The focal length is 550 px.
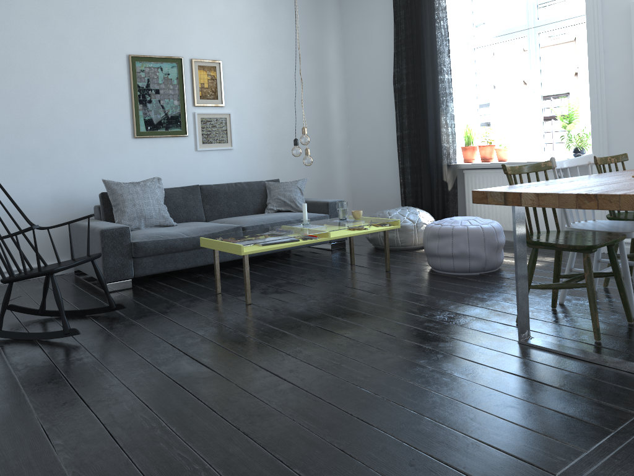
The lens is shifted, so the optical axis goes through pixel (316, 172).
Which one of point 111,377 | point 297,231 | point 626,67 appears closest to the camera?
point 111,377

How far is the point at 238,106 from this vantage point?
19.8 ft

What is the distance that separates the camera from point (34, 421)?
2.02m

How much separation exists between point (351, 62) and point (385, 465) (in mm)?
5704

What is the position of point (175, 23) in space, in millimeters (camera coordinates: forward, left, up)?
(5621, 1459, 1542)

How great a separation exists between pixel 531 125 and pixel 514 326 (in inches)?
125

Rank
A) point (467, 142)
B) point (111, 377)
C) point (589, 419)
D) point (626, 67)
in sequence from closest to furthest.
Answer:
1. point (589, 419)
2. point (111, 377)
3. point (626, 67)
4. point (467, 142)

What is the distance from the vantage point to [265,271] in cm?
454

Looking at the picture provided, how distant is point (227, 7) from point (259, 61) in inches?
26.3

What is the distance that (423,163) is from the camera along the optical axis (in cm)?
581

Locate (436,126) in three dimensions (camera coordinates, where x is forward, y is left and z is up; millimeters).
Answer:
(5654, -1243, 479)

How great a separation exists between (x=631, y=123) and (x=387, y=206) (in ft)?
9.43

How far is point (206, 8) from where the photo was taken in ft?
19.1

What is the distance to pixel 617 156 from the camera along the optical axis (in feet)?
11.8

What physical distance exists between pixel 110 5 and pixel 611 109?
4561 mm

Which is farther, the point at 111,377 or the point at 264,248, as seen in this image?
the point at 264,248

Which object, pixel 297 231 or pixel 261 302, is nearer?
pixel 261 302

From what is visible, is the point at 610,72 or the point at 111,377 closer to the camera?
the point at 111,377

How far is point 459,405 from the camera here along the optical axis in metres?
1.95

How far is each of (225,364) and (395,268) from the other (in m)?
2.15

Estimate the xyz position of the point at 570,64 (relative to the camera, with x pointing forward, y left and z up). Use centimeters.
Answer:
(511, -238, 101)

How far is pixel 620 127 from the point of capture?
4332 millimetres

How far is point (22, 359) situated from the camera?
2.71m
